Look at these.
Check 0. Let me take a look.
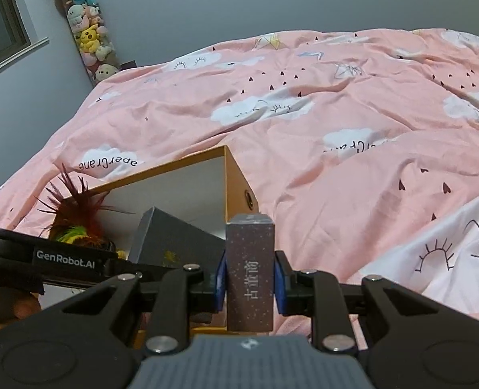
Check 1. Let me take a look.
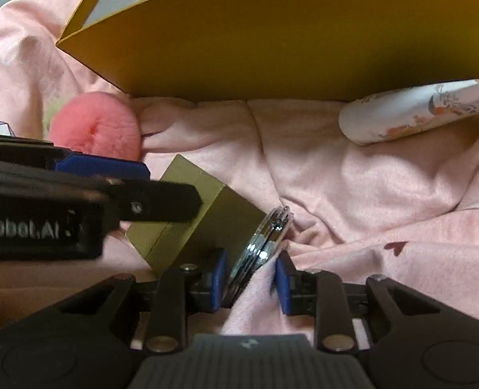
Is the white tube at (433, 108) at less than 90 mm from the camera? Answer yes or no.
no
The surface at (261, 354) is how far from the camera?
54 mm
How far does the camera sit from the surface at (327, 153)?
186 mm
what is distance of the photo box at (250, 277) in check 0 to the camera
115 mm
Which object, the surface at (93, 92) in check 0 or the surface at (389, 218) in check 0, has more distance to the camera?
the surface at (93, 92) in check 0
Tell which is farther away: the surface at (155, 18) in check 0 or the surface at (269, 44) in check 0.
the surface at (155, 18) in check 0
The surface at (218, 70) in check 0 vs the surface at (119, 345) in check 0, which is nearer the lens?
the surface at (119, 345) in check 0
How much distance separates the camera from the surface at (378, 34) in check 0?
897 mm
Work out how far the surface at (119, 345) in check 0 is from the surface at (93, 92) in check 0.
1336 mm
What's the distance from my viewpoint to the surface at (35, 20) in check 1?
223 mm
